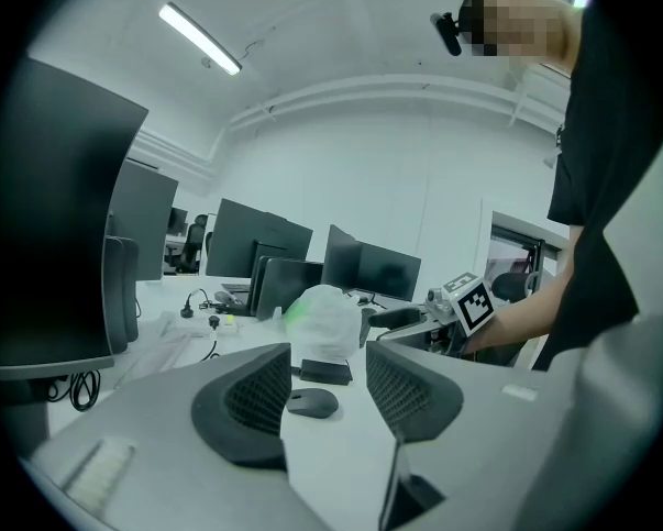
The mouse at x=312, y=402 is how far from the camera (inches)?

10.6 in

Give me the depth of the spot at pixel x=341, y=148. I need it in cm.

166.8 cm

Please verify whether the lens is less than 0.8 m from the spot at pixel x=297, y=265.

yes

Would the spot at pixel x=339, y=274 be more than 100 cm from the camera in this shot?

no

